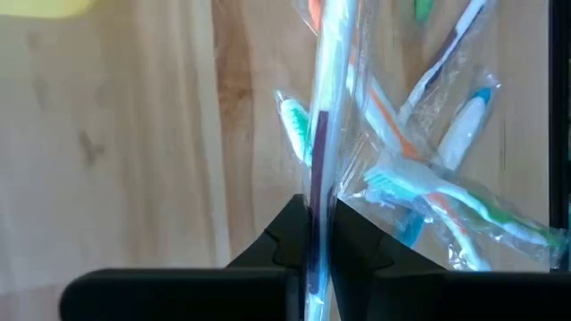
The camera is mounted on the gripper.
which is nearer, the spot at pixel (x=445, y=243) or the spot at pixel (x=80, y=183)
The spot at pixel (x=80, y=183) is the nearer one.
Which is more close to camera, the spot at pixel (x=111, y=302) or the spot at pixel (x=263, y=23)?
It looks like the spot at pixel (x=111, y=302) is nearer.
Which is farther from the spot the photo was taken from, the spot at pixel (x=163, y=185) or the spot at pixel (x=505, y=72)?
The spot at pixel (x=505, y=72) is the more distant one.
